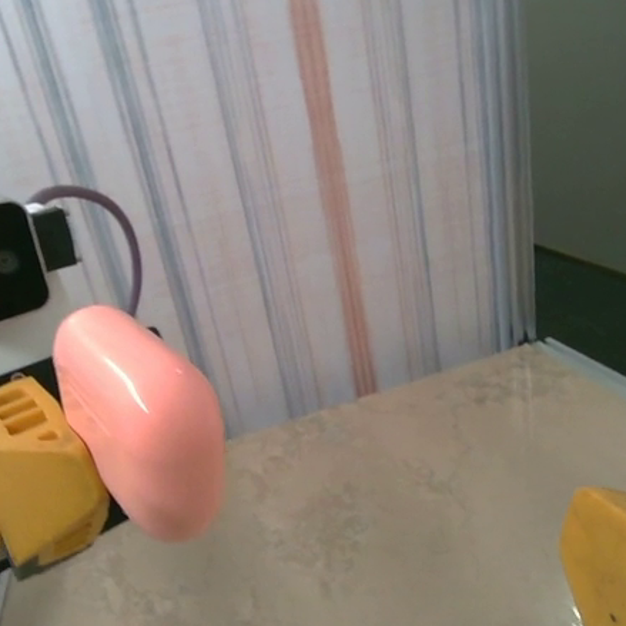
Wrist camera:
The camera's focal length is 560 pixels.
Q1. From the gripper's perspective, how far above or below its aim is the pink case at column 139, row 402?
A1. Up: 0.006 m

Q2. remaining TCP advance to the pink case?
[A] 0.142 m
[B] 0.042 m
[C] 0.023 m
[D] 0.077 m
A2. [C] 0.023 m

Q3. Gripper needs to go left or right to reach the pink case?
[A] right
[B] left
A3. [B] left

